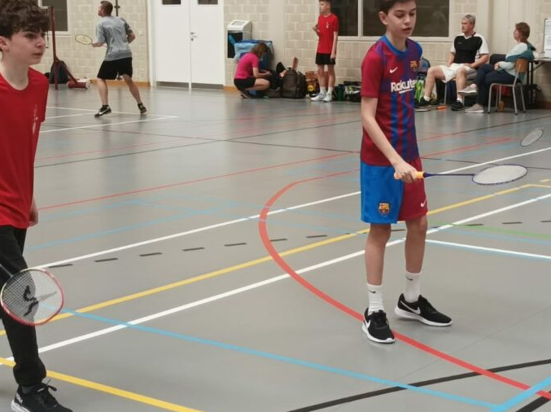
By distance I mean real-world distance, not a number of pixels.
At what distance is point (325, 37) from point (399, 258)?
1368cm

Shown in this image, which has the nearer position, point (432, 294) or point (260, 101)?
point (432, 294)

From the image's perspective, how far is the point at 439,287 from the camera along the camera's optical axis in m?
6.14

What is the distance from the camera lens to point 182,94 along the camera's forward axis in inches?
890

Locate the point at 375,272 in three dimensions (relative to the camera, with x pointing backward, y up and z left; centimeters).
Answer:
(-518, -36, -54)

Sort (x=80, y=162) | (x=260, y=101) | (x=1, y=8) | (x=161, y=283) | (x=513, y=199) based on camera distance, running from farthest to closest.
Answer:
1. (x=260, y=101)
2. (x=80, y=162)
3. (x=513, y=199)
4. (x=161, y=283)
5. (x=1, y=8)

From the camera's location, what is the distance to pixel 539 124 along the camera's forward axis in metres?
16.0

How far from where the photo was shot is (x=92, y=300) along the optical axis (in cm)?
591

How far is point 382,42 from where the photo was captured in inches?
199

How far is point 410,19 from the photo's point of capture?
4909mm

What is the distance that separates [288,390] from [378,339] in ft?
2.67

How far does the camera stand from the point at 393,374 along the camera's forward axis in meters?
4.57

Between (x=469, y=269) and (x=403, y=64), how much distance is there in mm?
2043

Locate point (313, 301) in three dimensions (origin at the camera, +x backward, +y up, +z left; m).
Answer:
(-5.85, -0.58, -0.23)

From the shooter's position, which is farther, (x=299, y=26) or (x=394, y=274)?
(x=299, y=26)

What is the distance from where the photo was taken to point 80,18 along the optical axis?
25472mm

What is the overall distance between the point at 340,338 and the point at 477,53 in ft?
45.8

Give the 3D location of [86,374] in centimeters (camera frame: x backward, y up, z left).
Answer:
(-465, -81, 90)

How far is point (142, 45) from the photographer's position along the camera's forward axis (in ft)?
80.6

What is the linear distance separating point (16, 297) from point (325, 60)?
16.7 m

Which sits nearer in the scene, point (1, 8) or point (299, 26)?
point (1, 8)

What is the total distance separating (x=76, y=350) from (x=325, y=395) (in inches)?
56.3

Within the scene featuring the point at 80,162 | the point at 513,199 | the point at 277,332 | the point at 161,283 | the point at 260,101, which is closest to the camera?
the point at 277,332
